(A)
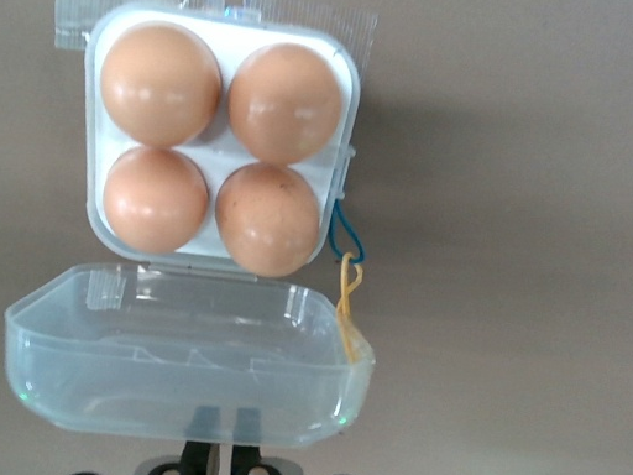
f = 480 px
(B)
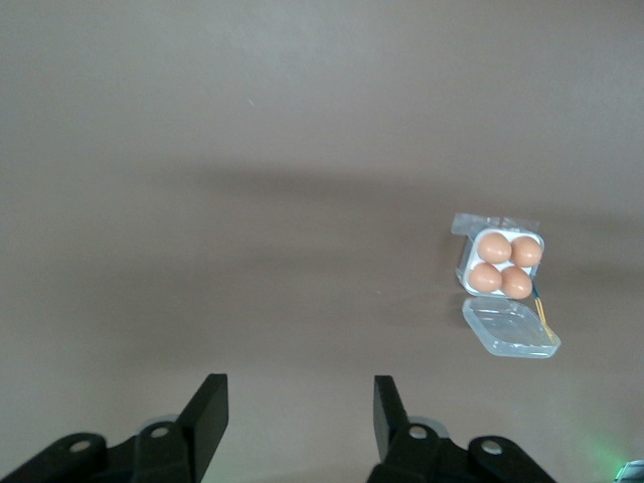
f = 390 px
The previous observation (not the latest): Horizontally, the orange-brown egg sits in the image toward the left.
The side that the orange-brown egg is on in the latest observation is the right.
